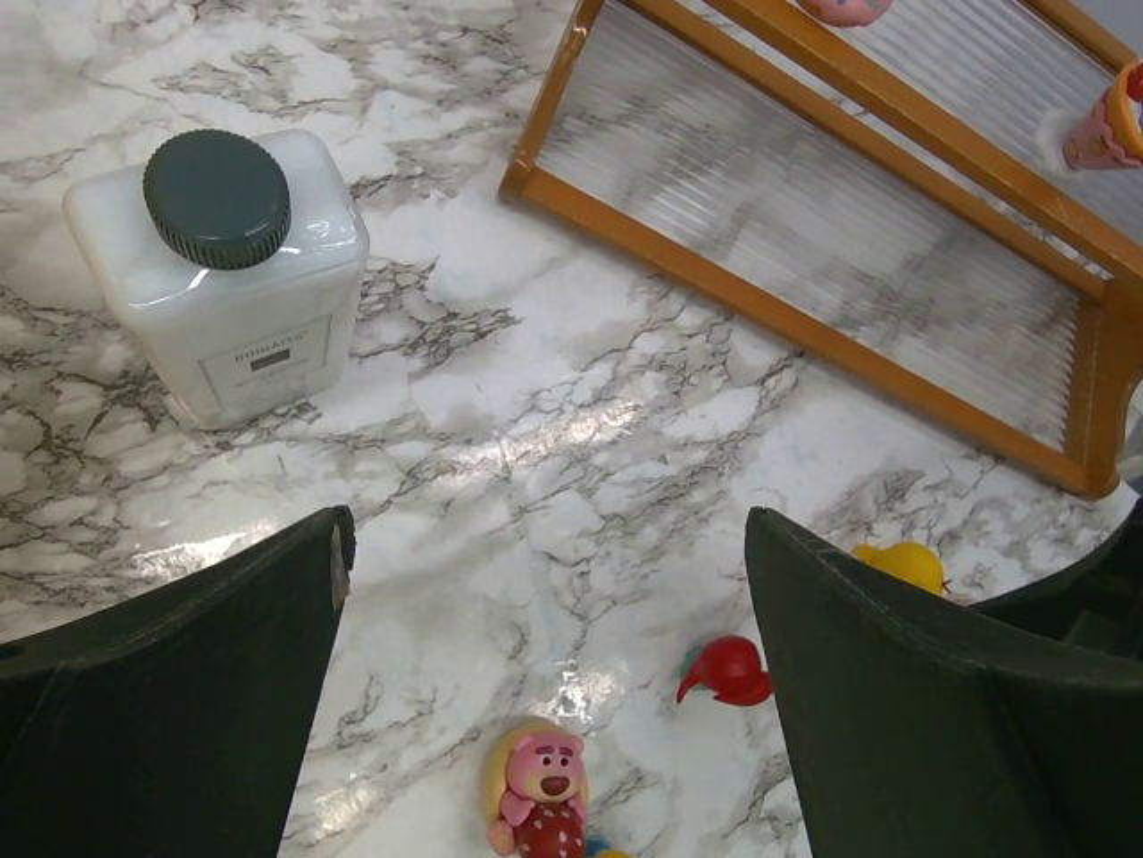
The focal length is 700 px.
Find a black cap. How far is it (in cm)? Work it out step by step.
Location: (216, 192)
Endpoints: (216, 131), (216, 269)
Apparent span = 269 - 131 = 138 px
True span ≈ 3.7 cm
Depth = focal length * true span / apparent span = 700 * 3.7 / 138 = 18.8 cm
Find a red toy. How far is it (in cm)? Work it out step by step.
Location: (724, 665)
Endpoints: (725, 637), (725, 703)
Apparent span = 703 - 637 = 66 px
True span ≈ 3.3 cm
Depth = focal length * true span / apparent span = 700 * 3.3 / 66 = 35.0 cm
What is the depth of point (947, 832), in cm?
7.2
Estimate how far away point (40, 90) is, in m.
0.336
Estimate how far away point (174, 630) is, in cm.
8.5
